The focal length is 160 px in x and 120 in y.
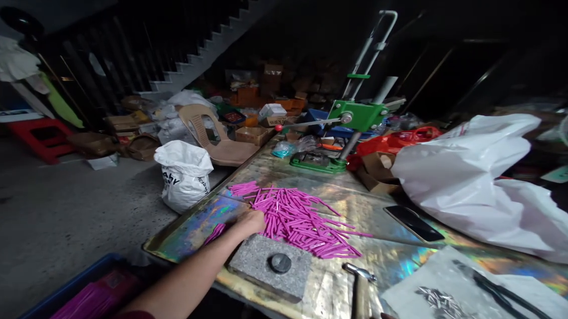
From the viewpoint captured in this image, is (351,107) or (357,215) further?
(351,107)

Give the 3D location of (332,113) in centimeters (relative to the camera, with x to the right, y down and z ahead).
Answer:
(18.2, -23.7, 65.8)

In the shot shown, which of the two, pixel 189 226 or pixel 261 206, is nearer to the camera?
pixel 189 226

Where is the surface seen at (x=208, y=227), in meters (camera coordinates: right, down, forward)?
(-0.220, 0.263, 0.413)

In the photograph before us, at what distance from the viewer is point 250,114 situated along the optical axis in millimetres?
3298

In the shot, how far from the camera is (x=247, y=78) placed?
3971 mm

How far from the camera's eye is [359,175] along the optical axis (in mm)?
769

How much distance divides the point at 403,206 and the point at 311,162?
1.305 feet

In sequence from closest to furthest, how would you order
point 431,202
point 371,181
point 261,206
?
1. point 261,206
2. point 431,202
3. point 371,181

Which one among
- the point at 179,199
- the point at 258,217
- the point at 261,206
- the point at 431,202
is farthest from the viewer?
the point at 179,199

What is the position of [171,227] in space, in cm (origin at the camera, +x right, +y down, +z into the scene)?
(-34.2, 27.3, 41.3)

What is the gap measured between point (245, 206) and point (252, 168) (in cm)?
28.8

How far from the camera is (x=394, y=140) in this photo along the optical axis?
2.549ft

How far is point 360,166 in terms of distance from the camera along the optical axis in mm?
786

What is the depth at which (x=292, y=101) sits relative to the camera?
4.200 meters

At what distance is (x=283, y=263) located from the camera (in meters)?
0.294

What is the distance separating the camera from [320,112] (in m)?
1.140

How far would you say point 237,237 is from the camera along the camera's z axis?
0.994 ft

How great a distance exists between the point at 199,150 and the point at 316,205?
30.38 inches

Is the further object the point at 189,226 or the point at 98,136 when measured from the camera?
the point at 98,136

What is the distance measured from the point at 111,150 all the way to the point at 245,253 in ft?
7.445

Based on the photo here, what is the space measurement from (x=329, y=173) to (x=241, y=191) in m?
0.450

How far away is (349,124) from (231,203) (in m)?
0.618
